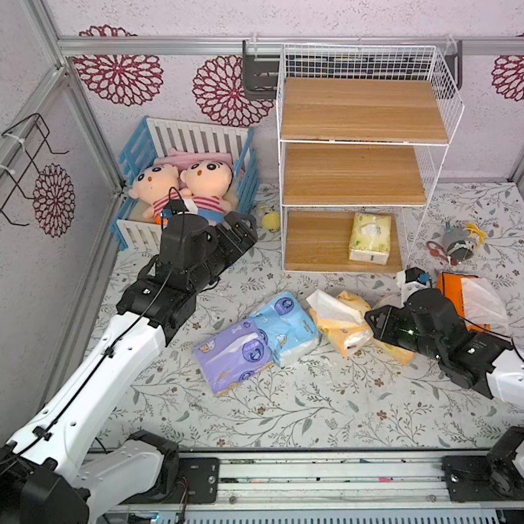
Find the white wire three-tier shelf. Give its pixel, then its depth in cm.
(364, 131), 74.0 cm
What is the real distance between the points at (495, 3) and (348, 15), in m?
0.313
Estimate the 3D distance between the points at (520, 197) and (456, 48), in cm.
50.1
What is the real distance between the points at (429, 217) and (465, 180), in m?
0.201
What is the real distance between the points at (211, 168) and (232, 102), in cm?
19.5
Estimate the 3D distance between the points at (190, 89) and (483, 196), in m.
0.860
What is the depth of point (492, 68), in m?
1.026
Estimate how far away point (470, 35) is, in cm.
95.7
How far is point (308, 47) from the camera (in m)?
0.810
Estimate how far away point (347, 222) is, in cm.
110.9
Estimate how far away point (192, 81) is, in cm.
103.8
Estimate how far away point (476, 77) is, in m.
1.045
